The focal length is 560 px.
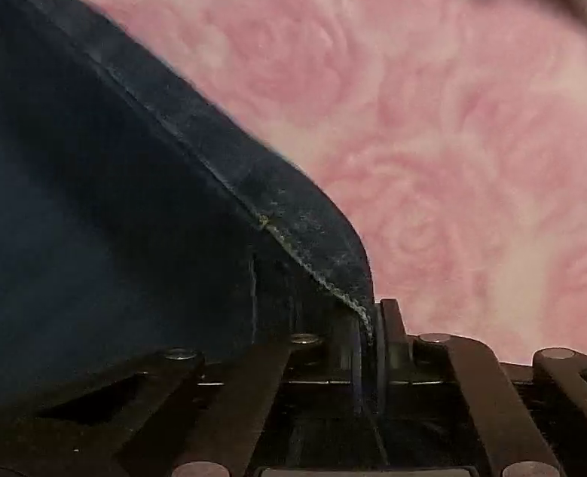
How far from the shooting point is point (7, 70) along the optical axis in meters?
0.230

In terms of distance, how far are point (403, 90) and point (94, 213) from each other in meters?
0.227

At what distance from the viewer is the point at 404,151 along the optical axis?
0.335m

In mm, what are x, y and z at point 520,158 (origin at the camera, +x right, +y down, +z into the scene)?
(153, -53, 355)

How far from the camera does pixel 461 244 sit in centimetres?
31.2

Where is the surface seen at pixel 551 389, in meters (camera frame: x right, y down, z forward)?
(0.039, 0.024, 0.078)

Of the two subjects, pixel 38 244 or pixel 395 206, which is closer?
pixel 38 244

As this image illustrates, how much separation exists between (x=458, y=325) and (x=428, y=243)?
0.050 m

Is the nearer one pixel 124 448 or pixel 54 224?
pixel 124 448

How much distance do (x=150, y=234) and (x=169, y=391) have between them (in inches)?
5.23

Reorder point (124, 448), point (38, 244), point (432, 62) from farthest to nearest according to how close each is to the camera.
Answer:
point (432, 62) > point (38, 244) > point (124, 448)

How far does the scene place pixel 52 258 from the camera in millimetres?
217

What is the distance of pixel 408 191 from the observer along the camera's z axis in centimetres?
32.2

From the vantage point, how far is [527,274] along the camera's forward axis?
0.312 meters

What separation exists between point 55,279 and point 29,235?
0.077 feet

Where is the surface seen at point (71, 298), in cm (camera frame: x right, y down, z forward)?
(-8.9, 2.5, 21.2)

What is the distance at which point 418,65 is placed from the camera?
375 millimetres

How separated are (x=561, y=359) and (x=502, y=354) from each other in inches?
8.50

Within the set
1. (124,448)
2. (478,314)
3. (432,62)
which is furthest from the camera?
(432,62)

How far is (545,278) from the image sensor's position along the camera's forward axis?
314 millimetres

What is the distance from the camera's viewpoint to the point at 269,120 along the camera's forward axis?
0.323 m

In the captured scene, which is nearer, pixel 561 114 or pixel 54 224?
pixel 54 224

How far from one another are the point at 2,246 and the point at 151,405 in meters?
0.172
